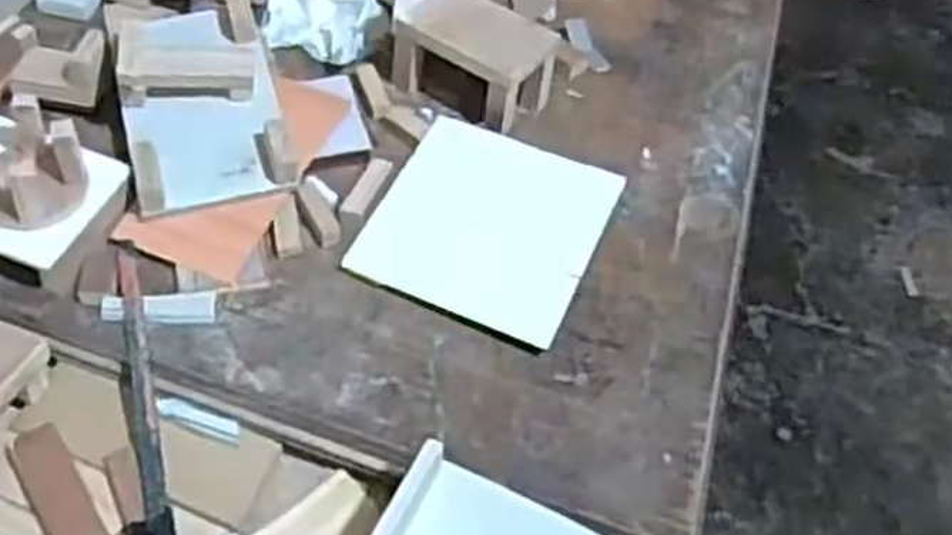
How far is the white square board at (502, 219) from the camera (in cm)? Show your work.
Edge pixels: (388, 188), (587, 270)
True size: about 15.8 cm
Apparent size = sqrt((587 - 388)^2 + (270 - 188)^2) = 215 px
Focal length: about 1060 px
Depth = focal length * true size / apparent size = 1060 * 15.8 / 215 = 77.9 cm
